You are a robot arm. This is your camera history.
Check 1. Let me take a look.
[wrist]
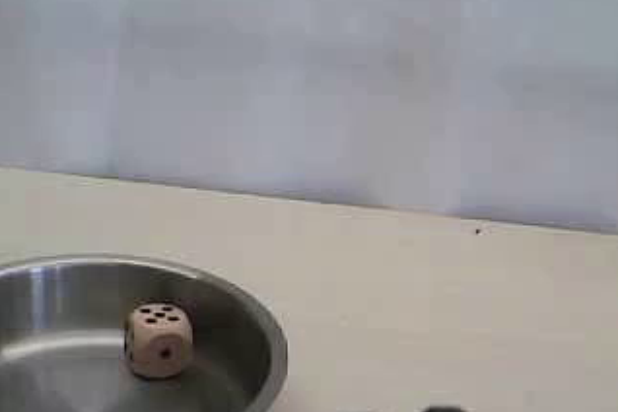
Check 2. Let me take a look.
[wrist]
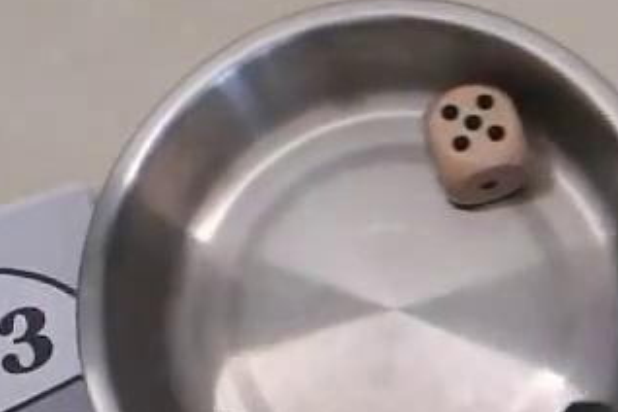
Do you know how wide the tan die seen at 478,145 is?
0.030 m
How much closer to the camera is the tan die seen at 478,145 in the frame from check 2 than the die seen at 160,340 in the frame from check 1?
0.184 m
